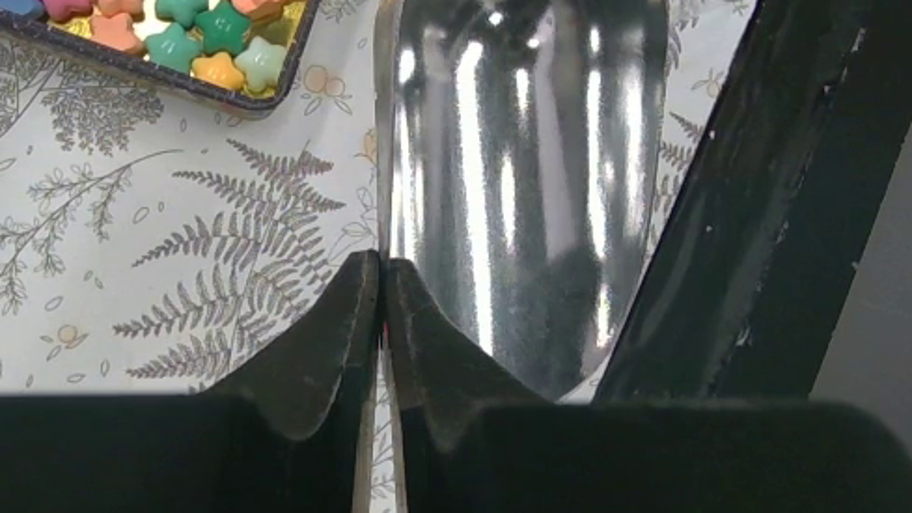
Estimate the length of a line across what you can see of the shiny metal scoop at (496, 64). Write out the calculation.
Actual size: about 5.6 cm
Edge pixels: (375, 64), (664, 64)
Apparent size = 664 - 375 = 289 px
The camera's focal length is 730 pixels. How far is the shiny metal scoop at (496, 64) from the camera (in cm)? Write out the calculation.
Distance from the camera = focal length * actual size / apparent size = 730 * 5.6 / 289 = 14.1 cm
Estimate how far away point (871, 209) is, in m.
0.42
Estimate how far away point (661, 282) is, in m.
0.38
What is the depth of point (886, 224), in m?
0.42
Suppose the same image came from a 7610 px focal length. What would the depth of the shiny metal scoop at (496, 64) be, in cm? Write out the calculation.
Distance from the camera = focal length * actual size / apparent size = 7610 * 5.6 / 289 = 147.5 cm
